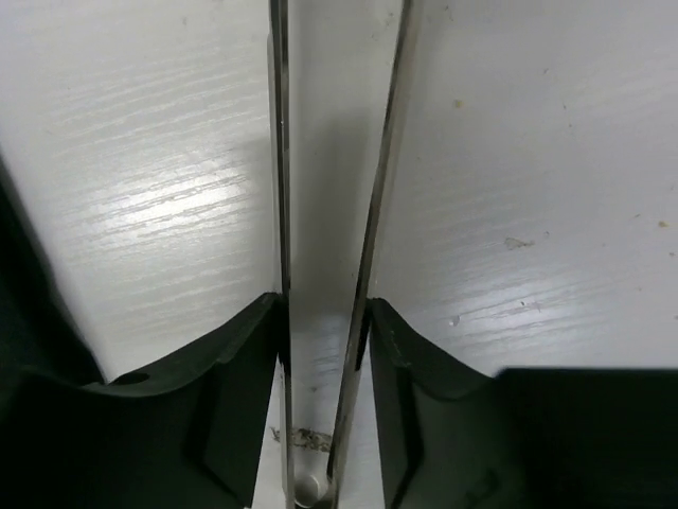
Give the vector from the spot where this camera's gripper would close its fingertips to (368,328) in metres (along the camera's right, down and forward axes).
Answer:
(0.017, 0.009, 0.003)

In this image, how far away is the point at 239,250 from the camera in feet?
0.48

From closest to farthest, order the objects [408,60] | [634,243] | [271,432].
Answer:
[408,60]
[634,243]
[271,432]

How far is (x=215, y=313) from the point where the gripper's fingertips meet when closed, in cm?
3.9

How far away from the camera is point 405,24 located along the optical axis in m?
0.12

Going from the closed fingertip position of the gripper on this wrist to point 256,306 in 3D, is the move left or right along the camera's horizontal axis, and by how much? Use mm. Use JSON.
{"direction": "left", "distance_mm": 20}

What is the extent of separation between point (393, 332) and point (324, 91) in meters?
0.08

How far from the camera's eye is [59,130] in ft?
0.43

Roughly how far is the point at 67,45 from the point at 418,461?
146 mm

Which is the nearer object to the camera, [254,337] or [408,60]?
[254,337]

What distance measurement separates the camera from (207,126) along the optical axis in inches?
5.19

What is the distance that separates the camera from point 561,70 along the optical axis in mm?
130

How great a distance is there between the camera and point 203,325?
0.15 m

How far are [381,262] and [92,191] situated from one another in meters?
0.10

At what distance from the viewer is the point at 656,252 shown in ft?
0.49

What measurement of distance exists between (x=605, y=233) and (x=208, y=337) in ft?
0.46

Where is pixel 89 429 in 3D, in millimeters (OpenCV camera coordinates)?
(-26, 18, 43)

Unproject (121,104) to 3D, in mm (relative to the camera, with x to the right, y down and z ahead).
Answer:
(-68, -48, 129)

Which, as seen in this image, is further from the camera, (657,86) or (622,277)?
(622,277)

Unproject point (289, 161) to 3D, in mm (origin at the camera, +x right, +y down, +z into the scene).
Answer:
(-16, -32, 136)

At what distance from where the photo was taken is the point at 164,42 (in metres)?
0.12

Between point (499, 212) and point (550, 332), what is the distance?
5.4 cm

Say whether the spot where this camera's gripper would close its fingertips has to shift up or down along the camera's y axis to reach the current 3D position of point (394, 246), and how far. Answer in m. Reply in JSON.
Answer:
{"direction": "up", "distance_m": 0.021}

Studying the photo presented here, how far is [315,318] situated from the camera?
155 mm

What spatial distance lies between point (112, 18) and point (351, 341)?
0.427 feet

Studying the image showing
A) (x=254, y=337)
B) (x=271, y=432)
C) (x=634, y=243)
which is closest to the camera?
(x=254, y=337)
